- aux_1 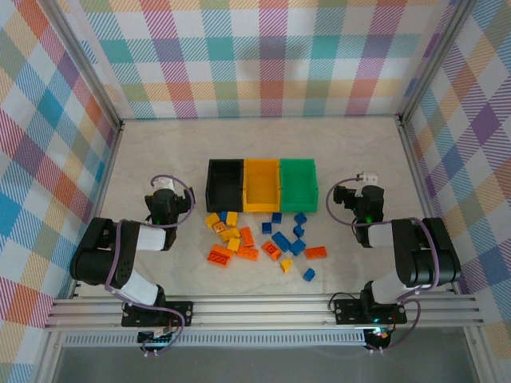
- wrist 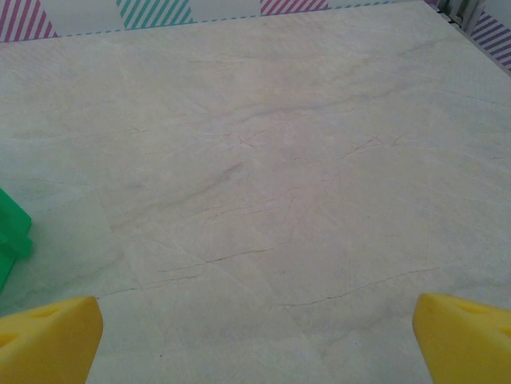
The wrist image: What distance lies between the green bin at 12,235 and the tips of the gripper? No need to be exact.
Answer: 6 inches
